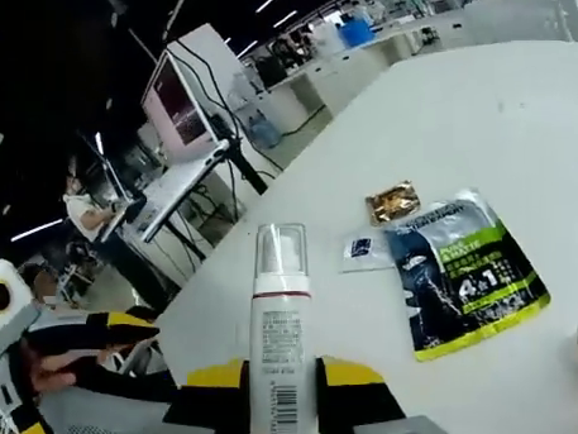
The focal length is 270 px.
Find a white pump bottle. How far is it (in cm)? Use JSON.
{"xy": [282, 351], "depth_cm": 10.2}
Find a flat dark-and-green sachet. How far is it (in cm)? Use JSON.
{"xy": [468, 285], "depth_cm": 17.5}
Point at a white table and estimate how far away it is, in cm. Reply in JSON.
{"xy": [490, 104], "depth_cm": 30.5}
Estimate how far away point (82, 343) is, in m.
0.171
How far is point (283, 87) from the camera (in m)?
3.158
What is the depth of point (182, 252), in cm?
169.0
